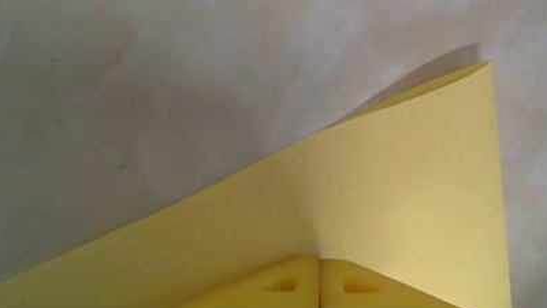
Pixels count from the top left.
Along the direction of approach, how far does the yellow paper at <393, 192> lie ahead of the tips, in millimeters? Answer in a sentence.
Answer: The remaining forward travel before the fingers are even with the yellow paper at <393, 192> is 13 millimeters.
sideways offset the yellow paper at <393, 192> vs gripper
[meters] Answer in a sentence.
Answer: Laterally, the yellow paper at <393, 192> lies away from the gripper tips by 0.014 meters to the right.
